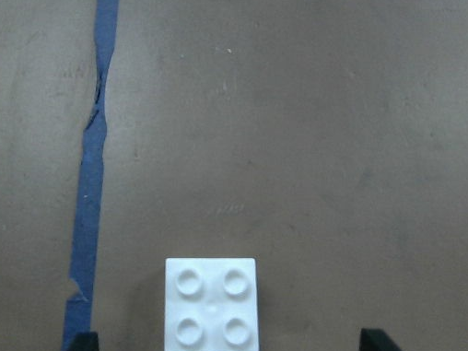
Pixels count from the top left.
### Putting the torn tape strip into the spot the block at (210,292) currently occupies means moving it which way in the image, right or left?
Right.

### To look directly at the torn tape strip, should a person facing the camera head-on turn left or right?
Right.

